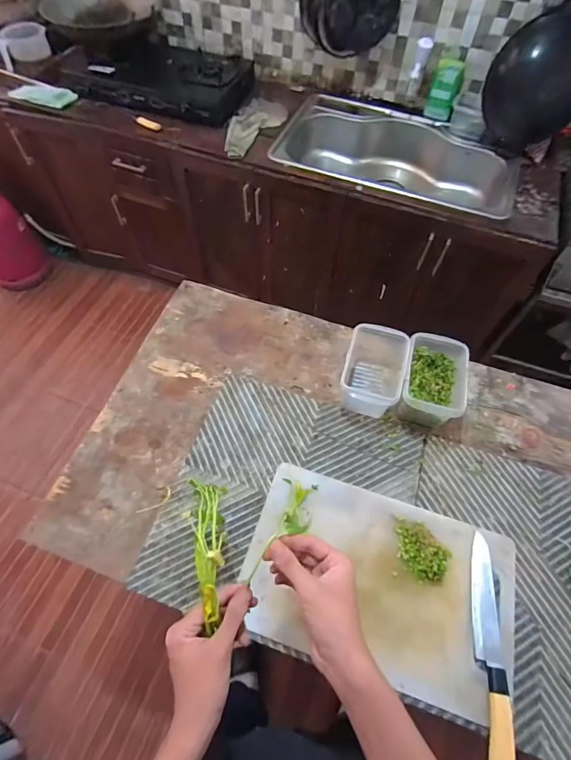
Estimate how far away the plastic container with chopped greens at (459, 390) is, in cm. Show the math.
Edges: (432, 334), (432, 426)
Actual span ~ 17.2 cm
Apparent span = 426 - 334 = 92 px
Focal length ~ 380 px
Distance = focal length * actual span / apparent span = 380 * 17.2 / 92 = 71.0 cm
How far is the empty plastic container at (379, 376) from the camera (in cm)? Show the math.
Edges: (384, 326), (362, 415)
Actual span ~ 17.2 cm
Apparent span = sqrt((384 - 362)**2 + (415 - 326)**2) = 92 px
Distance = focal length * actual span / apparent span = 380 * 17.2 / 92 = 71.0 cm
